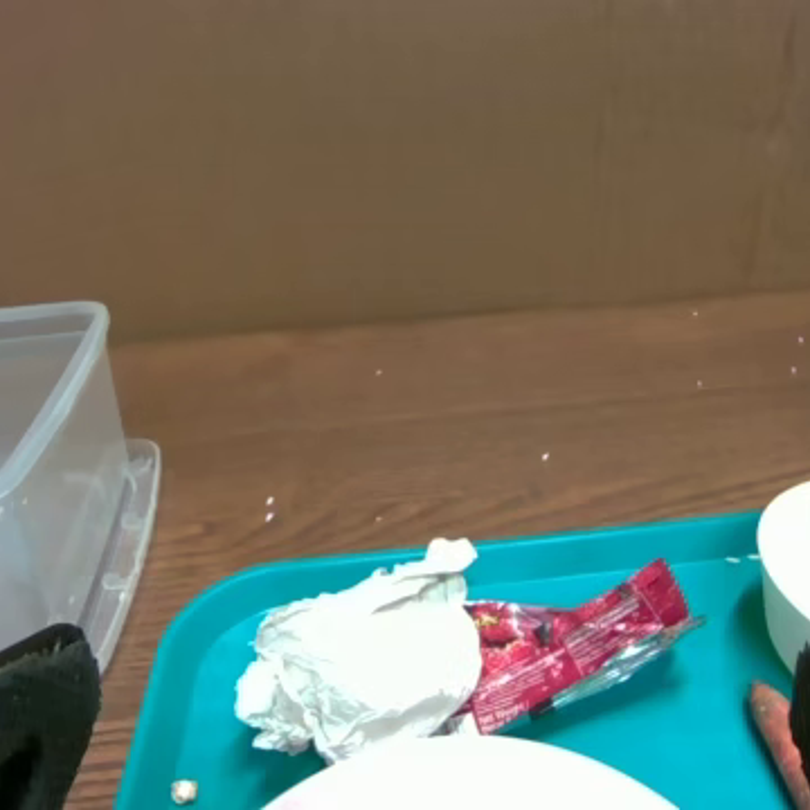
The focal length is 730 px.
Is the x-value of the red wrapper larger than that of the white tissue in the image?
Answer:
yes
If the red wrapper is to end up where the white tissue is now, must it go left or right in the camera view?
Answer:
left
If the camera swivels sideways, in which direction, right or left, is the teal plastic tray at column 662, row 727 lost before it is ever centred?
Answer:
left
